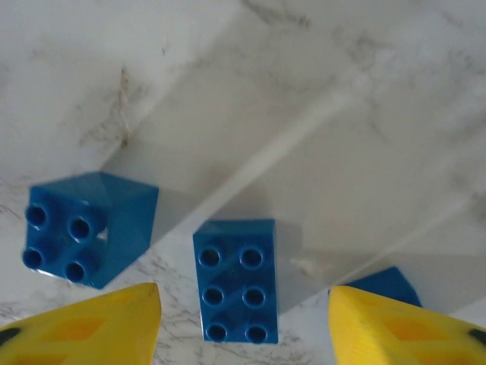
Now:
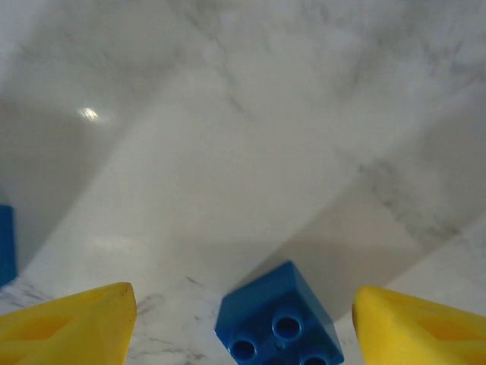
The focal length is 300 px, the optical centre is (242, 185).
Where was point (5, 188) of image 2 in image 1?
[156, 172]
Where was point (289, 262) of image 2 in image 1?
[394, 267]
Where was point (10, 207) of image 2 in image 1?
[157, 189]
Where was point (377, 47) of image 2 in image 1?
out of view
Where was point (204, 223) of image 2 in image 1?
[326, 224]
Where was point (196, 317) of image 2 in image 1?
[301, 304]
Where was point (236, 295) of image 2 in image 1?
hidden
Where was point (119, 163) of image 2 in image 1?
[261, 165]
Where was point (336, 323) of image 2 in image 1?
hidden
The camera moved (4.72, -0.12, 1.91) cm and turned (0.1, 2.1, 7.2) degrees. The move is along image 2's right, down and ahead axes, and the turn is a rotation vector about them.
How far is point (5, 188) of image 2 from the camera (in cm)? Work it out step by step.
Match in image 1: (156, 172)
Lens distortion: small
With the camera's turn undone = (156, 172) rotated by (-0.1, -2.1, -7.2) degrees = (143, 184)
Parallax in x = 143 − 5 = 138 px
Pixels from centre = 143 − 242 = -99 px
Depth = (focal length × move right − pixels from centre × move ahead) / parallax = (300 × 4.72 − (-99) × 1.91) / 138 = (1416 − (-189.09)) / 138 = 1605.09 / 138 = 11.6 cm
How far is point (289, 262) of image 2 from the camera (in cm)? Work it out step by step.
Match in image 1: (394, 267)
Lens distortion: small
With the camera's turn undone = (394, 267) rotated by (-0.1, -2.1, -7.2) degrees = (389, 247)
Parallax in x = 389 − 289 = 100 px
Pixels from centre = 389 − 242 = 147 px
Depth = (focal length × move right − pixels from centre × move ahead) / parallax = (300 × 4.72 − 147 × 1.91) / 100 = (1416 − 280.77) / 100 = 1135.23 / 100 = 11.4 cm
